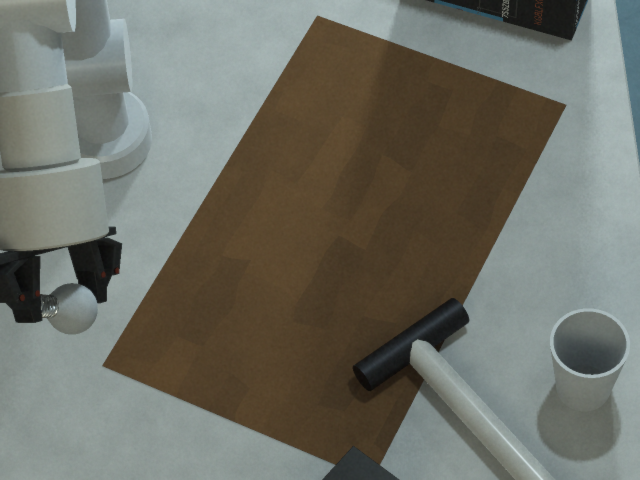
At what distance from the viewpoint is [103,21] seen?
69.48 inches

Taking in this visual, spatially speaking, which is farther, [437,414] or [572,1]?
[572,1]

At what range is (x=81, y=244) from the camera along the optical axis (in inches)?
58.15

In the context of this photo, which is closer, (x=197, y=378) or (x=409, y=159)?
(x=197, y=378)

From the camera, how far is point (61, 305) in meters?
1.452

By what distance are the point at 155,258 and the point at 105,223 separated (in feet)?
1.324

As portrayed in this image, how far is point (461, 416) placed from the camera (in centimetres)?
173.3

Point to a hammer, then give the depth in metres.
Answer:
[449, 385], 1.740 metres

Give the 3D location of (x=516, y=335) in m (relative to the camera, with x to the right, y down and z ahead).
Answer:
(0.174, 0.085, 1.793)

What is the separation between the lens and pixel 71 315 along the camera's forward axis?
1.455 m

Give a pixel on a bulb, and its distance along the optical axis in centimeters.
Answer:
[70,308], 145.4 centimeters

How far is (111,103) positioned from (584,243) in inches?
17.66

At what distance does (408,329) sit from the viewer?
177.3cm

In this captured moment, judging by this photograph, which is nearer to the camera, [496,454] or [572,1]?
[496,454]

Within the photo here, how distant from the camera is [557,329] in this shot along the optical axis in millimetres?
1707

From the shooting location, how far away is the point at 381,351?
176.0cm

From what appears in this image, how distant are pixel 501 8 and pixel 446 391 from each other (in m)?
0.426

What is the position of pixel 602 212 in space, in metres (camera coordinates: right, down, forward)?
(0.259, -0.025, 1.859)

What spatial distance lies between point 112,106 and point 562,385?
481mm
